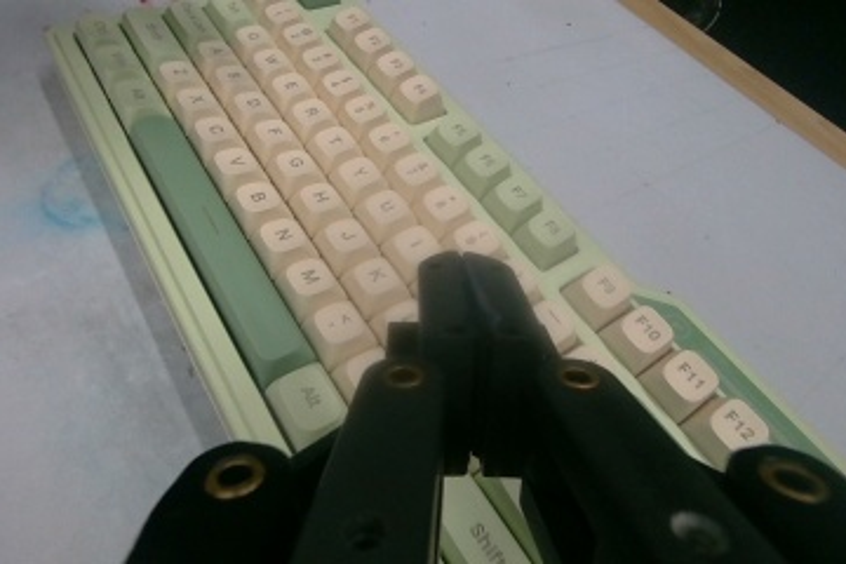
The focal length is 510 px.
The spacebar lands on which side, right or left, if the image is flipped side-to-side?
1. left
2. right
2
Which way should I slide the crop box to centre the spacebar, right or left?
1. left
2. right
1
